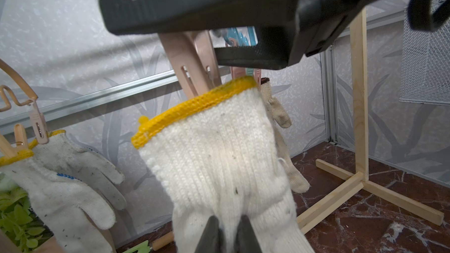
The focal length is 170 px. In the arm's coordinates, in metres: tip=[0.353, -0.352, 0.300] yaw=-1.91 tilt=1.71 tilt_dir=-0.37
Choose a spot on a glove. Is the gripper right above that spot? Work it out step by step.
Glove: pixel (217, 161)
Going straight down, the gripper lands at: (229, 224)
Error right in the picture ≈ 0.002 m
Error up in the picture ≈ 0.009 m
Picture right, in the arm's axes = (cos(yaw), sin(yaw)) = (cos(-1.91), sin(-1.91)) = (-0.333, -0.943)
Picture up, in the arm's axes = (-sin(yaw), cos(yaw)) = (0.943, -0.333)
Move = error right * picture right + error up * picture up = 0.002 * (-0.333, -0.943) + 0.009 * (0.943, -0.333) = (0.008, -0.005) m
Goal = tip + move = (0.353, -0.352) + (0.008, -0.005) = (0.361, -0.357) m
Distance to move = sqrt(0.008^2 + (-0.005)^2) = 0.009 m
Lined up (within 0.02 m)? 0.009 < 0.02, so yes
